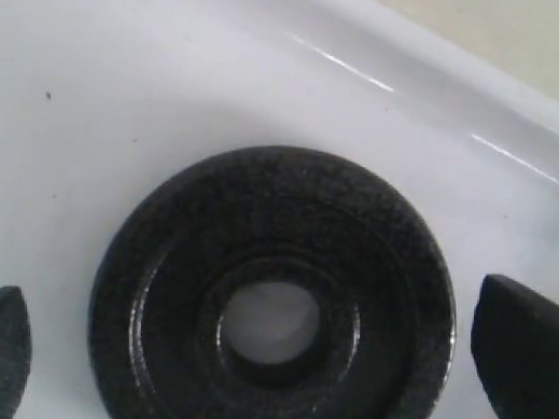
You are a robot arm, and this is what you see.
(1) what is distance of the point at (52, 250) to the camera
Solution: Approx. 14.6 cm.
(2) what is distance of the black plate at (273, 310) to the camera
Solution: Approx. 14.8 cm.
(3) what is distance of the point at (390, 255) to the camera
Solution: Approx. 13.9 cm.
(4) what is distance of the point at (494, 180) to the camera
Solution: Approx. 15.4 cm.
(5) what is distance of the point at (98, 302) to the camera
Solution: Approx. 13.3 cm.
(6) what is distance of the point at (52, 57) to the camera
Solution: Approx. 13.8 cm.
